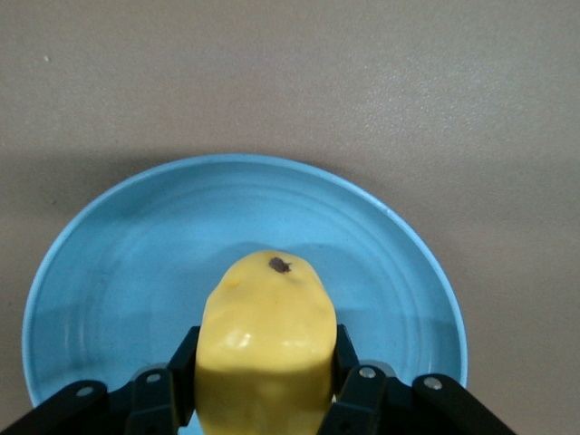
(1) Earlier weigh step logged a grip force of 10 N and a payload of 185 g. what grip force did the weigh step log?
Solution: 10 N
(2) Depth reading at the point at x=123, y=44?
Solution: About 15.4 centimetres
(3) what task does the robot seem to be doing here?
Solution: It seems to be picking up or placing a smooth yellow fruit-like object at a blue plate.
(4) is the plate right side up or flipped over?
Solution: The plate is right side up.
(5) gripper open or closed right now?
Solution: Closed around the yellow object
